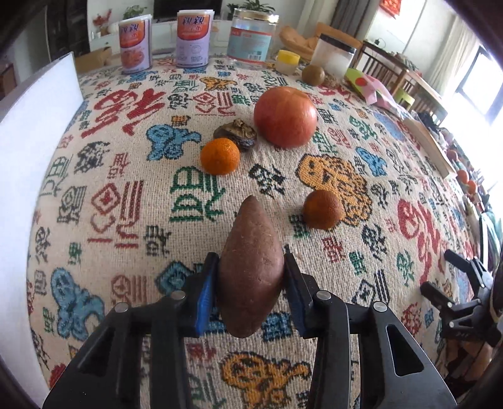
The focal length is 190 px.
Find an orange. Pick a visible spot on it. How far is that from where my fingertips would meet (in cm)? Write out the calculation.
Where the fingertips would meet: at (248, 258), depth: about 13.1 cm
Orange: at (219, 154), depth: about 14.5 cm
Ahead = object depth - fingertip depth = 14.5 - 13.1 = 1.4 cm
Right of the fingertips: about -2.3 cm
Down from the fingertips: about -7.7 cm
Straight-line distance = sqrt(ahead^2 + right^2 + down^2) = sqrt(1.4^2 + (-2.3)^2 + (-7.7)^2) = 8.2 cm
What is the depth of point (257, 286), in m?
0.09
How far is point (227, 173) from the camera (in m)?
0.16
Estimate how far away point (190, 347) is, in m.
0.10
